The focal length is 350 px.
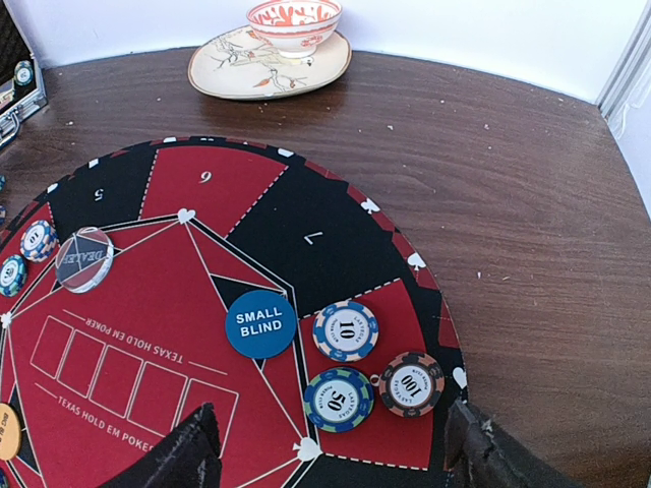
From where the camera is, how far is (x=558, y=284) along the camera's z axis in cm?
24.5

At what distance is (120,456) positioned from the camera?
0.562ft

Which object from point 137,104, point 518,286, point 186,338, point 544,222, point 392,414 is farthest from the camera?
point 137,104

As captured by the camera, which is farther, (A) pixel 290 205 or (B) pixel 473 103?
(B) pixel 473 103

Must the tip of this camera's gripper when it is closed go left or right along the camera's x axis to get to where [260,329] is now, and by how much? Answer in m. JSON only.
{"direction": "left", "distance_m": 0.048}

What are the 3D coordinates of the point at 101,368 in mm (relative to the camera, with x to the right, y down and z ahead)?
(-168, 93, 202)

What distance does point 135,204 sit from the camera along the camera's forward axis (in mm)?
278

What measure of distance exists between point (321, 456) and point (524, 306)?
18.3 cm

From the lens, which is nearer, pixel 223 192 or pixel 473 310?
pixel 473 310

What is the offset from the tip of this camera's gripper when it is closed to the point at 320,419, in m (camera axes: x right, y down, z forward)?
(-0.007, 0.053, 0.097)

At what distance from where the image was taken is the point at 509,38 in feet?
1.233

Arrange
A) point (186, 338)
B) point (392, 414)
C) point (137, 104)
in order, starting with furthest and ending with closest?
point (137, 104), point (186, 338), point (392, 414)

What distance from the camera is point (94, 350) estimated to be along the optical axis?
209mm

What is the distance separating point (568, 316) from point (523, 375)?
0.225 ft

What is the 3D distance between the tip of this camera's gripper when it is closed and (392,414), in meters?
0.122

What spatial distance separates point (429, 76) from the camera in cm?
39.1

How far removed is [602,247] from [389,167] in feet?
0.748

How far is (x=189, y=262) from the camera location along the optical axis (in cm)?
24.9

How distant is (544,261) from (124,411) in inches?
13.64

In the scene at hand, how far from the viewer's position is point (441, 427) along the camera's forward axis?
0.625ft

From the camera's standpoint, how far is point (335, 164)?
306 millimetres

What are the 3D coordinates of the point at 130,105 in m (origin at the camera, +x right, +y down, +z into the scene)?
(-0.253, -0.173, 0.364)

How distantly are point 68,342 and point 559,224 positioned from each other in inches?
17.29

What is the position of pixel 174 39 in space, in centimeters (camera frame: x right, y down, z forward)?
(-24.9, -32.3, 44.7)

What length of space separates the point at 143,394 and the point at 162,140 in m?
0.249

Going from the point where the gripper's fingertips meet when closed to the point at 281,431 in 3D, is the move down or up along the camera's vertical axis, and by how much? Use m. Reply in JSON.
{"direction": "down", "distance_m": 0.063}
